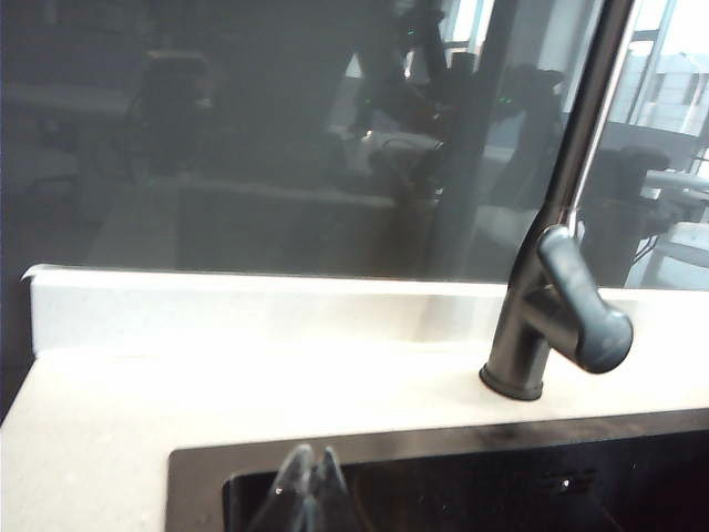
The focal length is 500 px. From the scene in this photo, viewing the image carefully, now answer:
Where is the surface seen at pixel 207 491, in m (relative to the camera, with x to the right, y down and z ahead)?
(-0.074, 0.106, 0.238)

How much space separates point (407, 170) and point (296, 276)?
0.395 feet

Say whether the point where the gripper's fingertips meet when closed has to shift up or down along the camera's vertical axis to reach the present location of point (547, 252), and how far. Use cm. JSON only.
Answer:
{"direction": "up", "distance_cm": 4.6}

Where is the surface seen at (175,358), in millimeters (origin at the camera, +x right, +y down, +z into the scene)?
(-134, 65, 358)

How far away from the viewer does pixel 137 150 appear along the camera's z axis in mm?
328

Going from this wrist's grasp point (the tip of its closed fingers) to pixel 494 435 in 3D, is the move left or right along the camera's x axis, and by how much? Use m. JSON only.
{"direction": "right", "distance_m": 0.091}

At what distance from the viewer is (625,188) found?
0.47 m

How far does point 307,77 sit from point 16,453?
0.28 metres

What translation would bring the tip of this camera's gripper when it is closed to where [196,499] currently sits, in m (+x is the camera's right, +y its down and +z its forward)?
(-0.068, 0.069, 0.138)

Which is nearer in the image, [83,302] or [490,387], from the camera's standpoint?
[83,302]

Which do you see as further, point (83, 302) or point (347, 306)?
point (347, 306)

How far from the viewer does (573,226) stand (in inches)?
13.44

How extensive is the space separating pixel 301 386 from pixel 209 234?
127 mm

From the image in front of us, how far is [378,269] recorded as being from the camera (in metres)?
0.42

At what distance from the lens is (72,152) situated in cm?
31.6

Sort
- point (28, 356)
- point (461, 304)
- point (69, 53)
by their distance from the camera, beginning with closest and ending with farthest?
point (69, 53) < point (28, 356) < point (461, 304)

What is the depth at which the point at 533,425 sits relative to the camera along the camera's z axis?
1.103ft

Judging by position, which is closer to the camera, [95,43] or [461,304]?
[95,43]

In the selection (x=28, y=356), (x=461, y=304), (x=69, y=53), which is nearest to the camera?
(x=69, y=53)

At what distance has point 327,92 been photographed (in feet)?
1.16

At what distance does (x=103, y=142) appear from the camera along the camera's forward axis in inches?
12.58

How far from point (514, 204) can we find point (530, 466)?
0.22 m

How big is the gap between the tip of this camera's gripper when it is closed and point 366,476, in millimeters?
196

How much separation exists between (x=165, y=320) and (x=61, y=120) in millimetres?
142

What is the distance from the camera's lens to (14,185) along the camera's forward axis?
1.020ft

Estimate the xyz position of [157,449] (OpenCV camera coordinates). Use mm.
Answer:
(-108, 96, 266)

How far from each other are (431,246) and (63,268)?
272 mm
